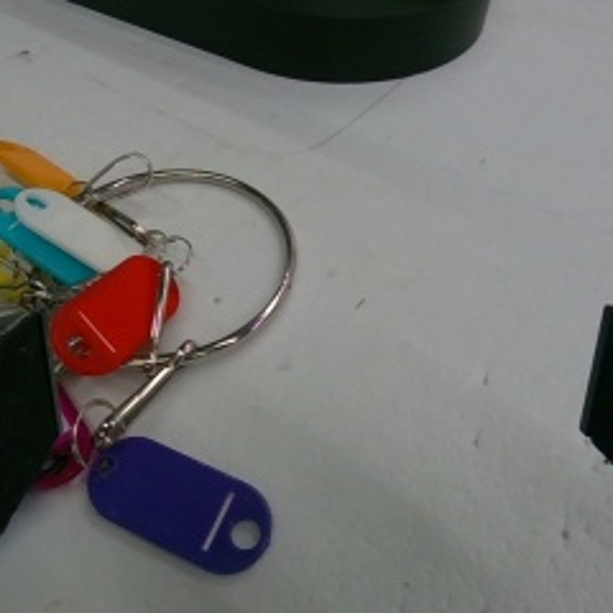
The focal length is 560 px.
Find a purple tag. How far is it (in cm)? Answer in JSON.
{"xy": [182, 501], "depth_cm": 13.2}
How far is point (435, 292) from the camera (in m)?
0.176
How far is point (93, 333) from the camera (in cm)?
14.4
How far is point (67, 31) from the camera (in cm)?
29.2
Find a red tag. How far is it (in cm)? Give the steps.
Position in the image: (108, 312)
Endpoints: (91, 281), (139, 354)
Span in pixels = √((139 - 91)² + (354 - 281)²) = 87 px
Real span ≈ 2.4 cm
Depth = focal length · real span / span in pixels = 560 · 2.4 / 87 = 15.4 cm
